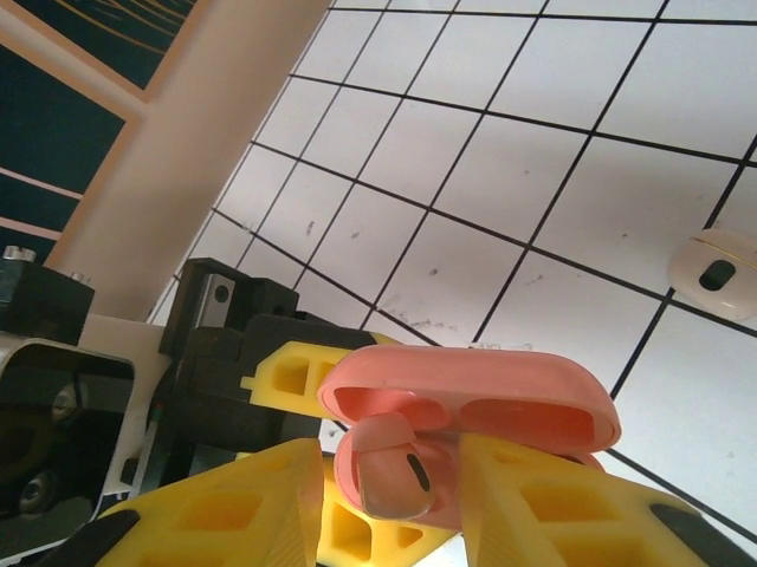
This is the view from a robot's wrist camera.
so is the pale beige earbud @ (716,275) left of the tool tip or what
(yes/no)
No
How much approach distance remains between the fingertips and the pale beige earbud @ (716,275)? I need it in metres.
0.170 m
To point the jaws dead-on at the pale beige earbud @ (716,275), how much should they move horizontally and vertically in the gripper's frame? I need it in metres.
Right by 0.188 m, down by 0.038 m
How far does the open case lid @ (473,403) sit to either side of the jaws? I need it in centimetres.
Right by 1.8 cm
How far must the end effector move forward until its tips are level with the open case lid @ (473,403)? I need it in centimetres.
1.1 cm
